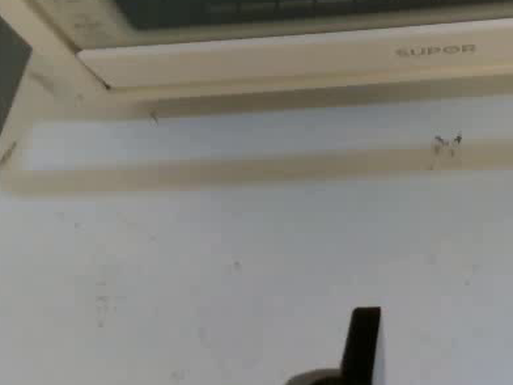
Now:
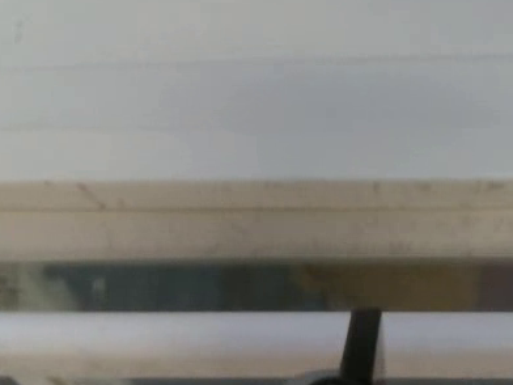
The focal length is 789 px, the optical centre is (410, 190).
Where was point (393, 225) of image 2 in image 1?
out of view
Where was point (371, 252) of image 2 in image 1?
out of view
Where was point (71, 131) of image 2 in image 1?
out of view
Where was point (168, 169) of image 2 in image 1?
out of view
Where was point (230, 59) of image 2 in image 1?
out of view
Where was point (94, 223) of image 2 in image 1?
out of view
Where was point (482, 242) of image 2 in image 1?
out of view
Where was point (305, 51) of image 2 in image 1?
out of view
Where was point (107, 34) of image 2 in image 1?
out of view
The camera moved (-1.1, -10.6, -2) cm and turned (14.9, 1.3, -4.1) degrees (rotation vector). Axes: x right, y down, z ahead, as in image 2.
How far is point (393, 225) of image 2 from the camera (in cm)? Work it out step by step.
Match in image 1: out of view, so can't triangulate
Depth: about 28.4 cm
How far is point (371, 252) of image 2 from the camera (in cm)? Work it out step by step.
Match in image 1: out of view, so can't triangulate
Depth: about 29.5 cm
